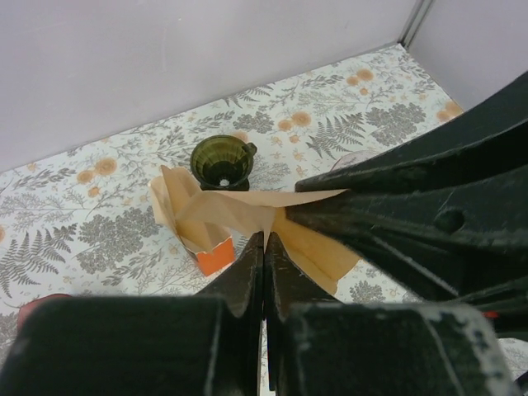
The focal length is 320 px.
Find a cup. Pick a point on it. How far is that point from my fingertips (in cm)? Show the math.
Where the fingertips would meet: pixel (264, 241), depth ~ 14.9 cm
Cup: pixel (220, 158), depth ~ 59.4 cm
Ahead = object depth - fingertip depth = 59.4 - 14.9 = 44.5 cm
Right of the fingertips ~ -8.7 cm
Down from the fingertips ~ -9.3 cm
Straight-line distance = sqrt(ahead**2 + right**2 + down**2) = sqrt(44.5**2 + (-8.7)**2 + (-9.3)**2) = 46.3 cm
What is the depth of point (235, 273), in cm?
9.7
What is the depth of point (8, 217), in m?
0.56
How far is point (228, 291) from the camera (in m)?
0.08
